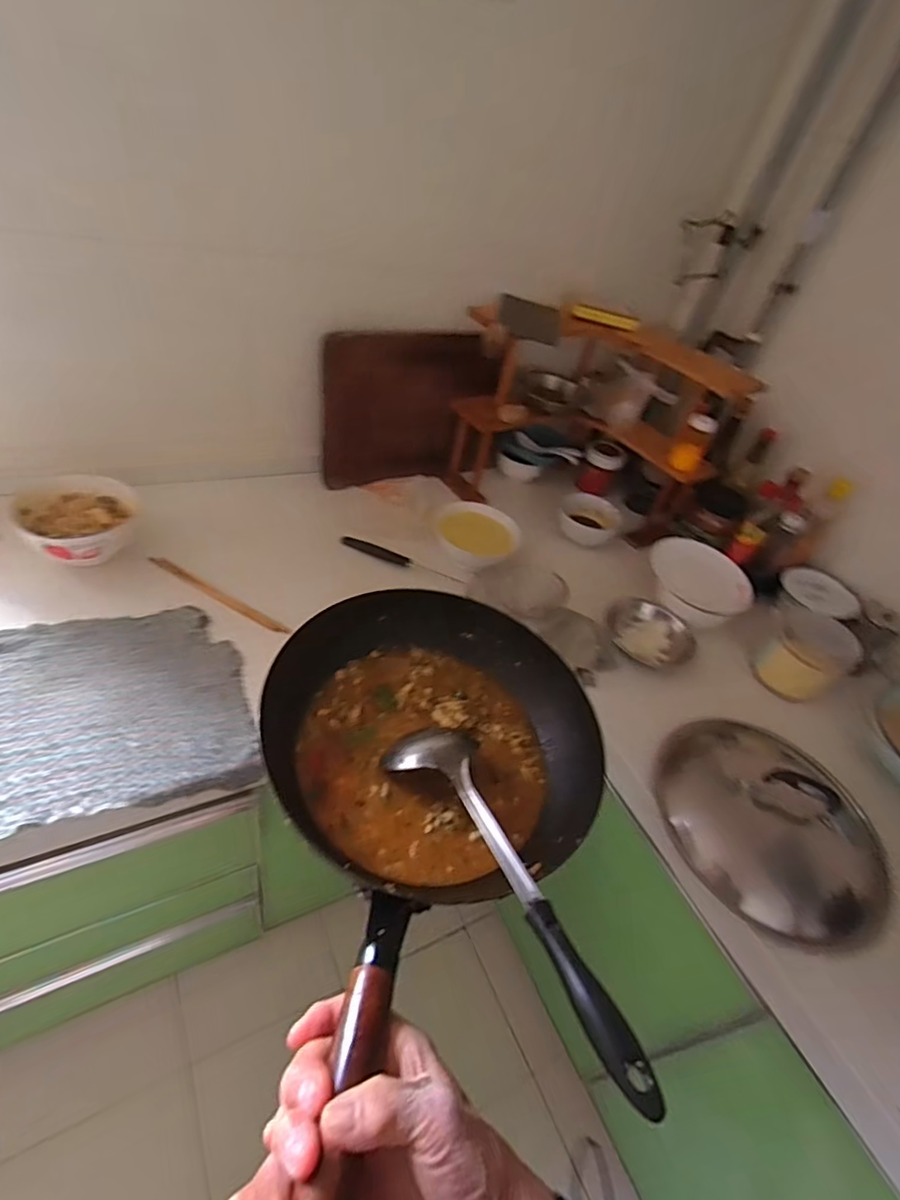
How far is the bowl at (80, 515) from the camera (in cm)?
87.3
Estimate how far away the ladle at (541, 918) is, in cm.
42.8
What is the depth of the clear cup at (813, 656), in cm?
92.1
